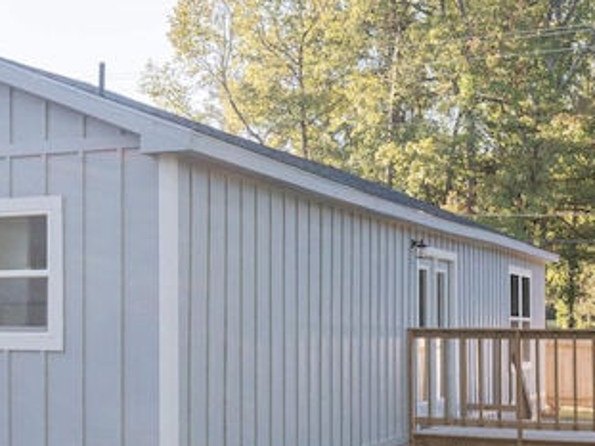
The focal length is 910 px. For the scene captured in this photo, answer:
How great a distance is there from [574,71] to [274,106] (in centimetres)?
851

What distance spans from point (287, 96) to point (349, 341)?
62.3ft

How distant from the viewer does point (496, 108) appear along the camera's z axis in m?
21.0

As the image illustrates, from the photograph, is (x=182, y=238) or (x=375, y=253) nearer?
(x=182, y=238)

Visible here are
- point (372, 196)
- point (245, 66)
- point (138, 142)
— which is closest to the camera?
point (138, 142)

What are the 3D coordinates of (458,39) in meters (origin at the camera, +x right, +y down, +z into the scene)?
(3.76, -4.29, 21.65)

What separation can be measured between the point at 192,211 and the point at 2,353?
141cm

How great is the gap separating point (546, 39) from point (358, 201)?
15845 mm

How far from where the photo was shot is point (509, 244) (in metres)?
12.3

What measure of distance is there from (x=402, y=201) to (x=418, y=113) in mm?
14701

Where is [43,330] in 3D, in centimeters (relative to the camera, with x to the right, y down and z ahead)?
(-149, 63, 531)

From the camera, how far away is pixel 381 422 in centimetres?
789

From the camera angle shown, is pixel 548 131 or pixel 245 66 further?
pixel 245 66

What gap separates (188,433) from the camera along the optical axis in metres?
5.11

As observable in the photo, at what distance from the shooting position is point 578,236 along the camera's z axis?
22715 millimetres

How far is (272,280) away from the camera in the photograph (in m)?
6.26

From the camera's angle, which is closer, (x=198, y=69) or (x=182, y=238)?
(x=182, y=238)

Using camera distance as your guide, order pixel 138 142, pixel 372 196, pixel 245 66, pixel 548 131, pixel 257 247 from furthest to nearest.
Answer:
1. pixel 245 66
2. pixel 548 131
3. pixel 372 196
4. pixel 257 247
5. pixel 138 142

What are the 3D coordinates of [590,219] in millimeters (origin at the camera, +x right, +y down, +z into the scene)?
(7177, -88, 22411)

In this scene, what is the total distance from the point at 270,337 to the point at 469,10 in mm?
17175

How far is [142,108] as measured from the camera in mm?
5966

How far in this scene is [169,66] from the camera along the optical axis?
2802cm

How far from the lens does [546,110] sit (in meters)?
20.6
